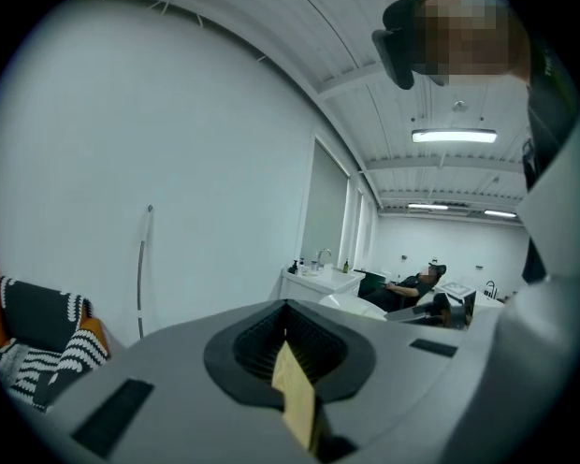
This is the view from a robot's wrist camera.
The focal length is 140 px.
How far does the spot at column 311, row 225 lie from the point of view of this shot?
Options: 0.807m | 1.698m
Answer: 1.698m
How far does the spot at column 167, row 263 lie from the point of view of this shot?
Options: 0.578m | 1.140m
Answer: 0.578m
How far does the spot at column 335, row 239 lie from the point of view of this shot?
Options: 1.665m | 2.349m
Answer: 2.349m
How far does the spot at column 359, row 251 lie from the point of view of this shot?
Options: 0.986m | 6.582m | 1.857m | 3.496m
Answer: 3.496m
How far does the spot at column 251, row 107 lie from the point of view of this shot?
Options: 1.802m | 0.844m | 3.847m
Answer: 0.844m
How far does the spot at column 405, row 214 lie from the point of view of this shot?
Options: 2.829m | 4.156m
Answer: 4.156m
